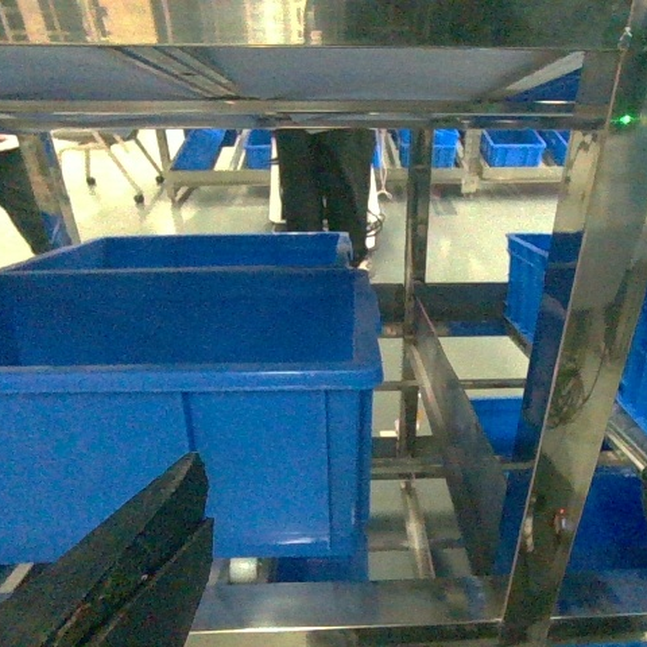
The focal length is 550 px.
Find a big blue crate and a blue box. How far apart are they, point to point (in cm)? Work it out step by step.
Big blue crate: at (73, 394), depth: about 37.7 cm
Blue box: at (322, 248), depth: about 94.9 cm
Gap in the image plane: about 22.2 cm
Depth gap = 94.9 - 37.7 = 57.2 cm
Distance = sqrt(gap in the image plane^2 + depth gap^2) = sqrt(22.2^2 + 57.2^2) = 61.4 cm
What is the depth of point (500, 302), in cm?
111.5
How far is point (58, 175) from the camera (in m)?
0.924
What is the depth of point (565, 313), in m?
0.273
